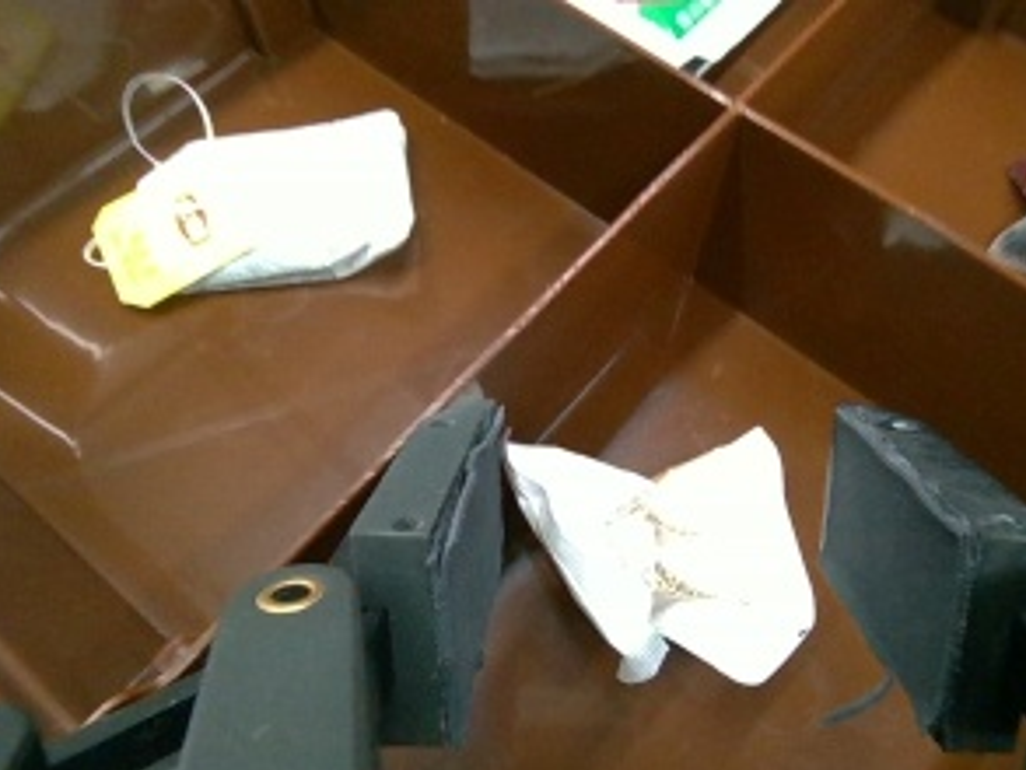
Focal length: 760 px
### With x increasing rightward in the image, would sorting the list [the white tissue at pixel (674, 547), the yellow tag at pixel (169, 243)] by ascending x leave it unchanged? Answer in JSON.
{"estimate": "no"}

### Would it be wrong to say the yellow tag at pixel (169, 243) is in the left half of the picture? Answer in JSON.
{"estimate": "no"}

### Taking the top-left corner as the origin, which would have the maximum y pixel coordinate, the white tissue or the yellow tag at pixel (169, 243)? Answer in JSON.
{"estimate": "the white tissue"}

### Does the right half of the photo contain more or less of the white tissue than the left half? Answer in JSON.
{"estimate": "more"}

